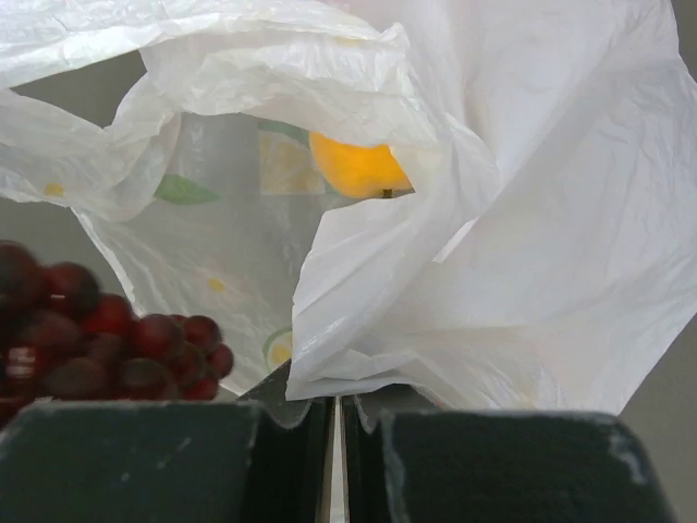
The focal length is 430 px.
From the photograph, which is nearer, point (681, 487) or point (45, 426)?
point (45, 426)

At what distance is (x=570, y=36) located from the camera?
0.938 feet

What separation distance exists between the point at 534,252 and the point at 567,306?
1.80 inches

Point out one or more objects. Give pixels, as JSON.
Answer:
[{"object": "yellow fruit", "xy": [354, 163]}]

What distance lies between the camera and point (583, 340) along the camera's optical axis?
30.4 centimetres

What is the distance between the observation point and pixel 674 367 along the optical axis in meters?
0.297

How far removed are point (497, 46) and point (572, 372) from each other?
233mm

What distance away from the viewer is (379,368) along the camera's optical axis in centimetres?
9.5

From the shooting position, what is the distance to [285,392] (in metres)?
0.082

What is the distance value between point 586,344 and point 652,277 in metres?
0.065

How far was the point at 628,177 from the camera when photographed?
30.4cm

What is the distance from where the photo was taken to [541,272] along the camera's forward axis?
0.297 m

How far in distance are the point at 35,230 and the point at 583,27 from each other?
1.421 ft

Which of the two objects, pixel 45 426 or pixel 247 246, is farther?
pixel 247 246

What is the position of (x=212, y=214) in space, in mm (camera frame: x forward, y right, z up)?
(321, -102, 38)

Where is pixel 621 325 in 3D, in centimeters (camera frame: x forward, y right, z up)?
(30.2, 19.5, -4.3)

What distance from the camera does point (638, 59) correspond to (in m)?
0.297
